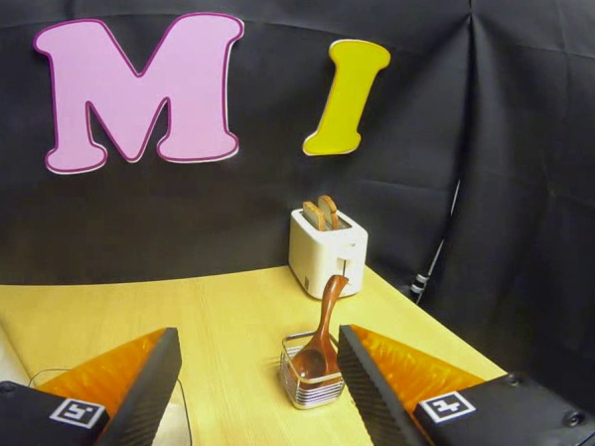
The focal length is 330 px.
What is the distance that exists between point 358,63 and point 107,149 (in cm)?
54.4

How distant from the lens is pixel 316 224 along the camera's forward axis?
2.332ft

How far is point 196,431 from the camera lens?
334 millimetres

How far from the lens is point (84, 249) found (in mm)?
563

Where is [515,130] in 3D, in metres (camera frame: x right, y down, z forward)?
(0.575, -0.246, 0.654)

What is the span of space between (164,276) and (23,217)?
35.7cm

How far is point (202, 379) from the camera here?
0.440 meters

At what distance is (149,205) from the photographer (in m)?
0.574

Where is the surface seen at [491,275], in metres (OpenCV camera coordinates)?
(0.536, 0.171, 0.753)

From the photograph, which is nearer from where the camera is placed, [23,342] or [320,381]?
[320,381]

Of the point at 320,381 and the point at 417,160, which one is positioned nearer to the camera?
the point at 320,381

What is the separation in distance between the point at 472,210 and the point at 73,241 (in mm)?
970

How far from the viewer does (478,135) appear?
739mm

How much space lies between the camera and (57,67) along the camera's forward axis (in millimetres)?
339

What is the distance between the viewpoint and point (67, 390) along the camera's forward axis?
0.242 feet

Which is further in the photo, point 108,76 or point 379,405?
point 108,76

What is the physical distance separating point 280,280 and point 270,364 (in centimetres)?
29.8
